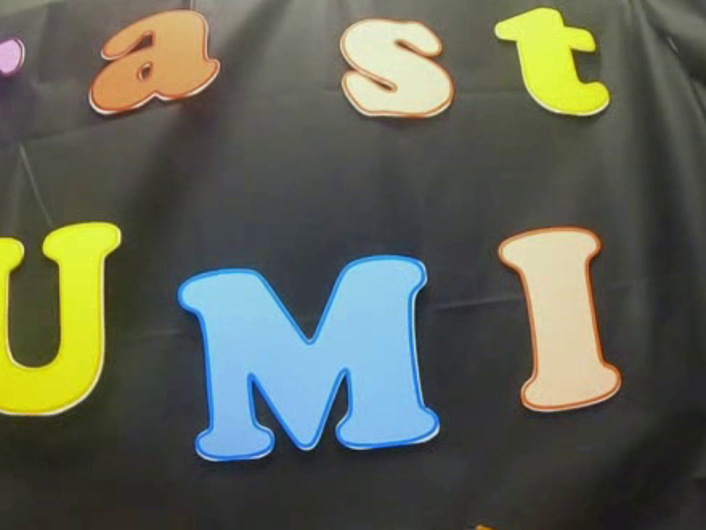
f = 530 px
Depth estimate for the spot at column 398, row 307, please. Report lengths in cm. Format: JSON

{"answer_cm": 71}

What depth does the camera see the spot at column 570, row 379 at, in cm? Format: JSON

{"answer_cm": 70}

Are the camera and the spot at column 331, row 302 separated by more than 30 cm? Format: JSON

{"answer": true}

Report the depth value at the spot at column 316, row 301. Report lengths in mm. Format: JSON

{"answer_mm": 711}

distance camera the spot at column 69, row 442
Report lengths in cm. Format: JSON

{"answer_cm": 62}

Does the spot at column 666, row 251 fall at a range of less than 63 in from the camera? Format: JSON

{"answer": true}

